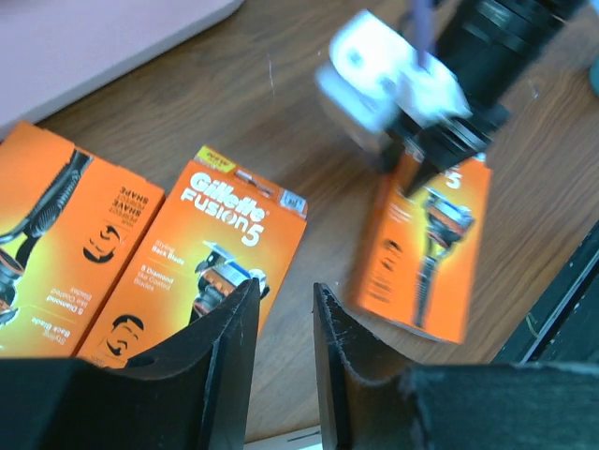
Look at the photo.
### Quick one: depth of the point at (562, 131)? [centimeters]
approximately 45.4 centimeters

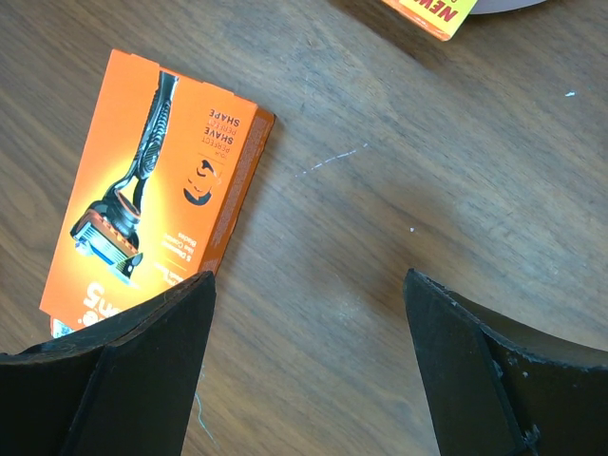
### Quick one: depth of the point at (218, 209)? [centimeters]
approximately 20.5 centimeters

